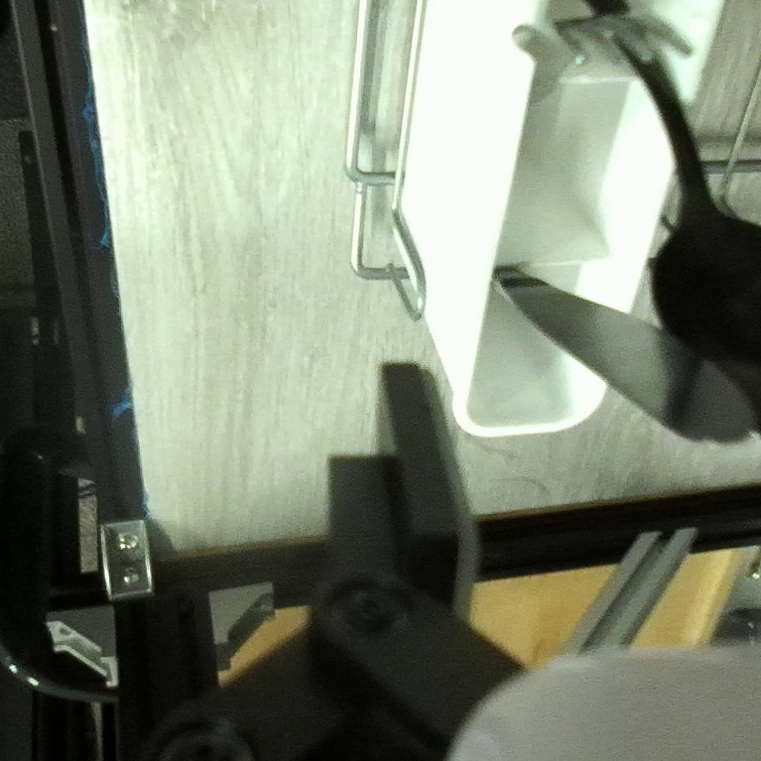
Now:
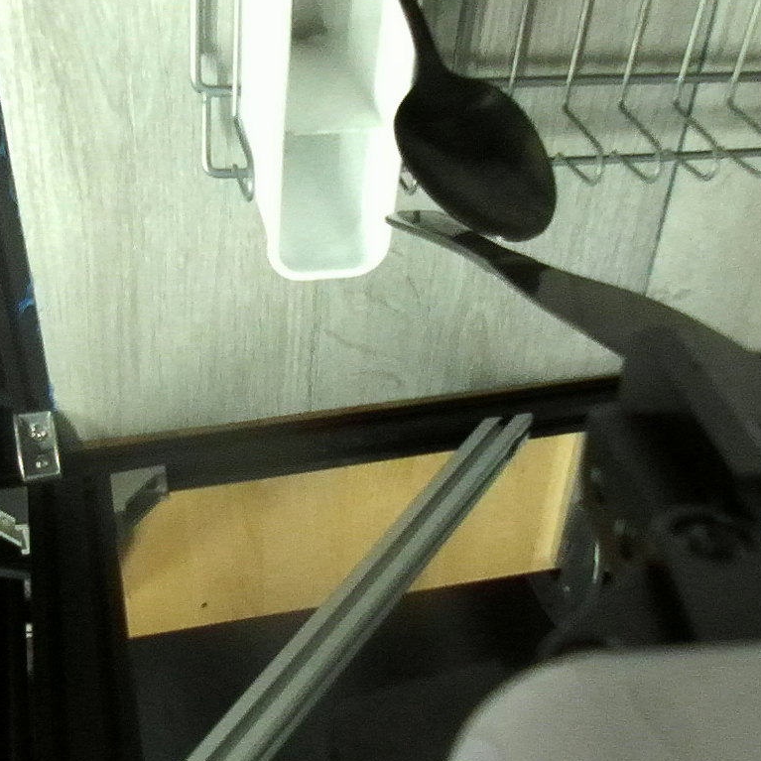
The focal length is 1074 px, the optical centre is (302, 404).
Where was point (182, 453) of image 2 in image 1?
[291, 571]
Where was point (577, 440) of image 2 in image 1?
[737, 554]
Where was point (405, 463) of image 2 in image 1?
[542, 578]
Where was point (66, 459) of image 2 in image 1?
[159, 574]
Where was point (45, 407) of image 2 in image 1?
[137, 515]
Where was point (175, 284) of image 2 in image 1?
[297, 387]
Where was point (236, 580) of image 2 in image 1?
hidden
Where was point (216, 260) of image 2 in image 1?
[347, 361]
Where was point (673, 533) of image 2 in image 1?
on the gripper
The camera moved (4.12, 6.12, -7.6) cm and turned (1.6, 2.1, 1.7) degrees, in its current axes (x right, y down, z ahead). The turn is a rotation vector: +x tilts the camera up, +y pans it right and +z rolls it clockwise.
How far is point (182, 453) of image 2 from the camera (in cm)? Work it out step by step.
In image 1: (291, 571)
Lens distortion: small
Without the rotation = (291, 571) rotated by (-1.6, -2.1, -1.7) degrees = (257, 603)
Disparity in y = 603 − 453 = 150 px
Pixels from centre = 603 − 404 = 199 px
Depth = (focal length × move down − pixels from centre × move ahead) / disparity = (1074 × 6.12 − 199 × (-7.6)) / 150 = (6572.88 − (-1512.4)) / 150 = 8085.28 / 150 = 53.9 cm
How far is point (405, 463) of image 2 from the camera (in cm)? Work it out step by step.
In image 1: (542, 578)
Lens distortion: small
Without the rotation = (542, 578) rotated by (-1.6, -2.1, -1.7) degrees = (508, 601)
Disparity in y = 601 − 463 = 138 px
Pixels from centre = 601 − 404 = 197 px
Depth = (focal length × move down − pixels from centre × move ahead) / disparity = (1074 × 6.12 − 197 × (-7.6)) / 138 = (6572.88 − (-1497.2)) / 138 = 8070.08 / 138 = 58.5 cm
